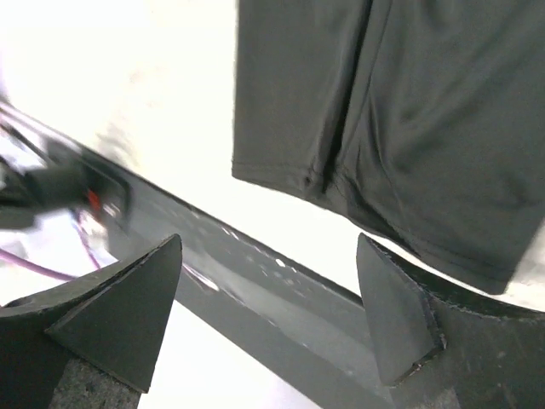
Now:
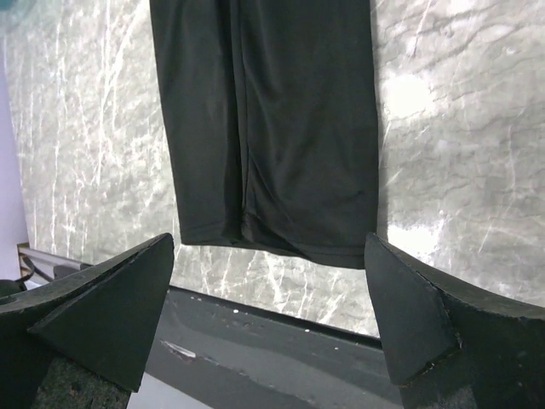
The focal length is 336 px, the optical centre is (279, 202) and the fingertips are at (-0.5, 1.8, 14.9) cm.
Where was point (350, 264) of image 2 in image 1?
[473, 282]
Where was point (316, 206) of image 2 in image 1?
[444, 195]
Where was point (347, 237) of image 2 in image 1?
[482, 249]
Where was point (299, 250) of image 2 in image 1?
[403, 240]
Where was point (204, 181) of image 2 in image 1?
[285, 111]
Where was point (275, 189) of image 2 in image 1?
[386, 153]
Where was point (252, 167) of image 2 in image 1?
[366, 118]
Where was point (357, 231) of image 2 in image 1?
[501, 246]
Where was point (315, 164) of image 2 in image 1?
[463, 142]
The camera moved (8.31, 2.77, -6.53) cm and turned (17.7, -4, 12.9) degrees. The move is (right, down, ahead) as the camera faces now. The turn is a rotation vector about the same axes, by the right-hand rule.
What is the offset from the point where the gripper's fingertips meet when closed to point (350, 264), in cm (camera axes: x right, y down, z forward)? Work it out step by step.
In image 1: (473, 282)
Lens distortion: small
Corrected for the turn = (473, 282) rotated by (-17.7, 4, -12.9) degrees = (559, 351)
Parallax in x = 559 - 350 = 209 px
Pixels from centre = 559 - 279 = 280 px
Depth = (focal length × move right - pixels from centre × move ahead) / parallax = (336 × 8.31 - 280 × (-6.53)) / 209 = (2792.16 - (-1828.4)) / 209 = 4620.56 / 209 = 22.1 cm
Right of the camera = (x - centre x) × depth / focal length = (350 - 279) × 22.1 / 336 = 4.7 cm
Down from the camera = (y - centre y) × depth / focal length = (264 - 202) × 22.1 / 336 = 4.1 cm
From the fingertips = (right, down, depth) - fingertips = (4.7, 4.1, 22.1) - (-0.5, 1.8, 14.9) = (5.2, 2.3, 7.2) cm
Between the fingers? no
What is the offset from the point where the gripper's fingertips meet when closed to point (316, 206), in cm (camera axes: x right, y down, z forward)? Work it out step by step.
In image 1: (444, 195)
Lens distortion: small
Corrected for the turn = (444, 195) rotated by (-17.7, 4, -12.9) degrees = (485, 260)
Parallax in x = 485 - 316 = 169 px
Pixels from centre = 485 - 279 = 206 px
Depth = (focal length × move right - pixels from centre × move ahead) / parallax = (336 × 8.31 - 206 × (-6.53)) / 169 = (2792.16 - (-1345.18)) / 169 = 4137.34 / 169 = 24.5 cm
Right of the camera = (x - centre x) × depth / focal length = (316 - 279) × 24.5 / 336 = 2.7 cm
Down from the camera = (y - centre y) × depth / focal length = (206 - 202) × 24.5 / 336 = 0.3 cm
From the fingertips = (right, down, depth) - fingertips = (2.7, 0.3, 24.5) - (-0.5, 1.8, 14.9) = (3.2, -1.5, 9.6) cm
Between the fingers? no
